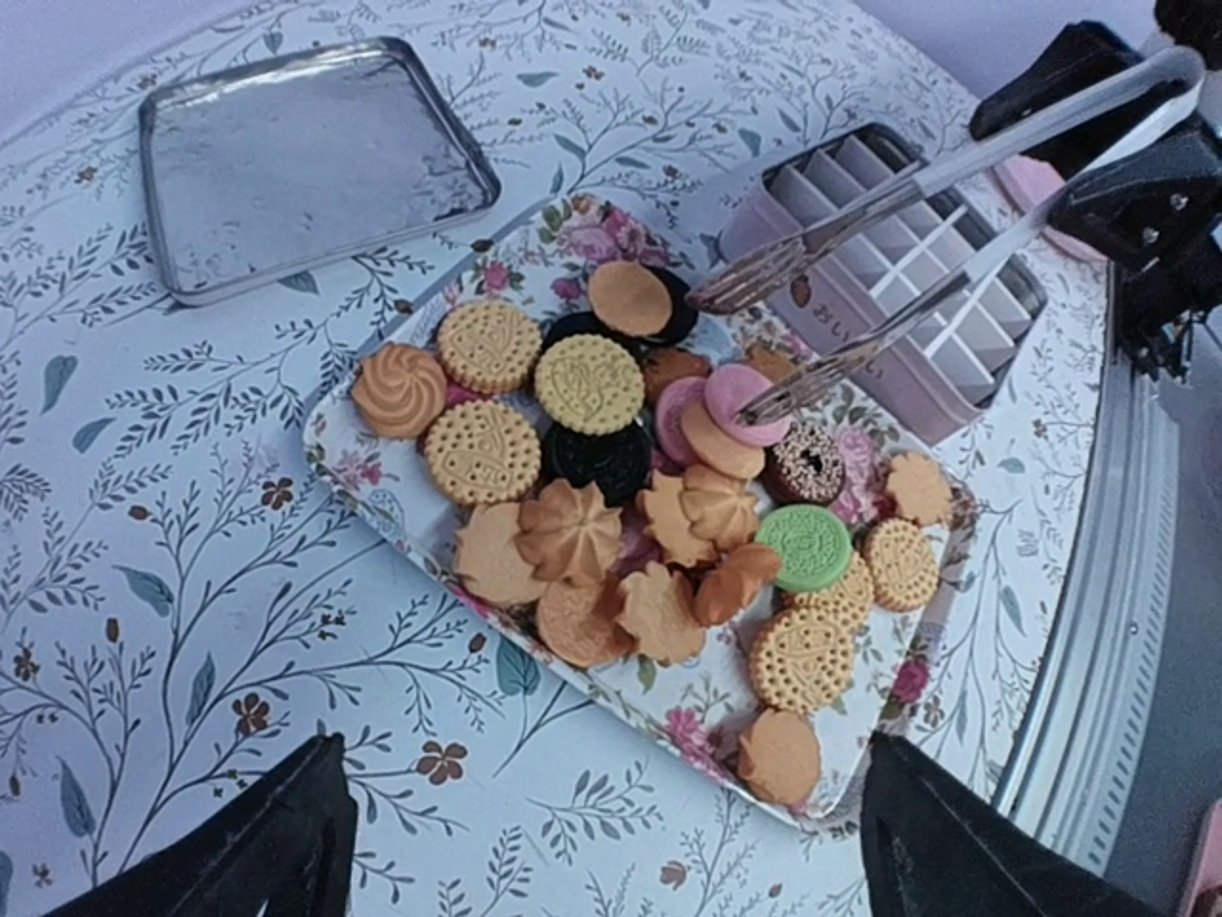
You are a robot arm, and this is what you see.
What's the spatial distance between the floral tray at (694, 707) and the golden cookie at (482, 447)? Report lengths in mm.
138mm
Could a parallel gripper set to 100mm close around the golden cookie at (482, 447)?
Yes
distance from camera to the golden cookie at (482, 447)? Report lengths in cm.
26.2cm
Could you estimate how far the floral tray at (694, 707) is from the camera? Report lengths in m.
0.254m
